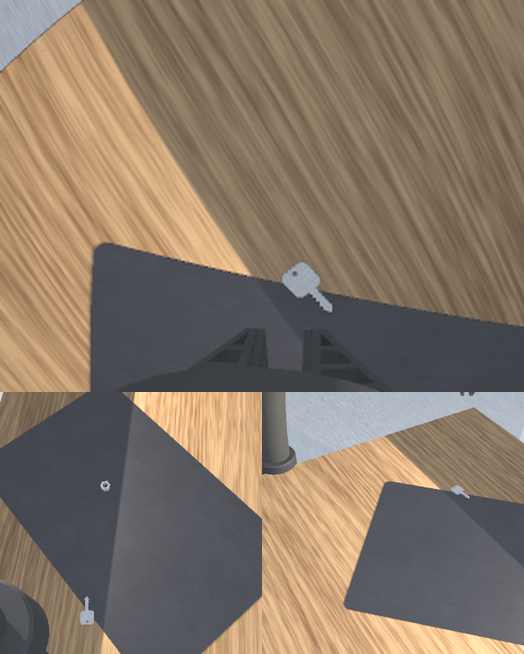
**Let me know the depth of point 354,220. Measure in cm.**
31.8 cm, roughly.

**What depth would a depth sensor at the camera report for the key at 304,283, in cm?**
About 32.8 cm from the camera.

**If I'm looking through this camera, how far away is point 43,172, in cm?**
32.8 cm, roughly.

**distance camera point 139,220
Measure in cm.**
The camera is 33.1 cm from point 139,220.

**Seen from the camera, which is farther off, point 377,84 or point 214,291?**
Point 214,291.

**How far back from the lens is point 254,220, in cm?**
About 32.4 cm from the camera.

